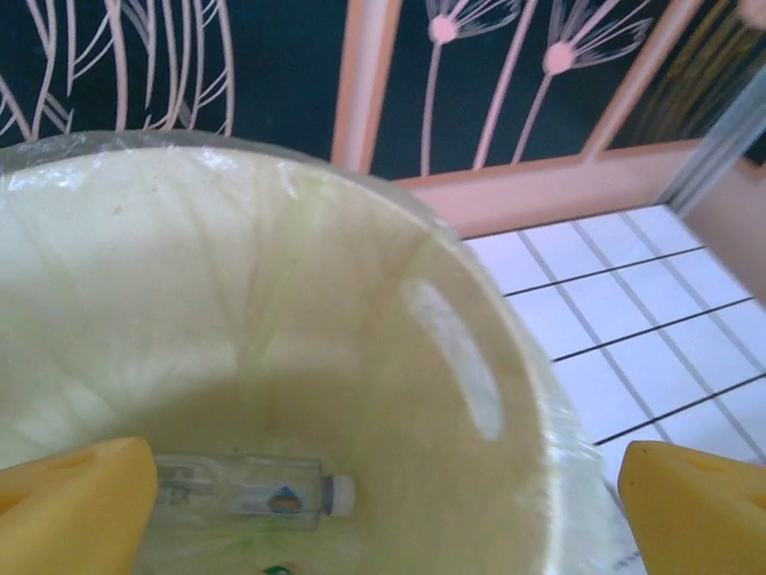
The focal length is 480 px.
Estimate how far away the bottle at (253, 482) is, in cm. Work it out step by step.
Physical size ≈ 5.6 cm
Edges: (252, 529), (254, 456)
Size in the image = √((254 − 252)² + (529 − 456)²) = 73 px
Depth = focal length × physical size ÷ size in the image = 480 × 5.6 ÷ 73 = 36.8 cm
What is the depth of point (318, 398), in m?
0.351
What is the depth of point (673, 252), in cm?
71.1
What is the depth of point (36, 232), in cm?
21.0
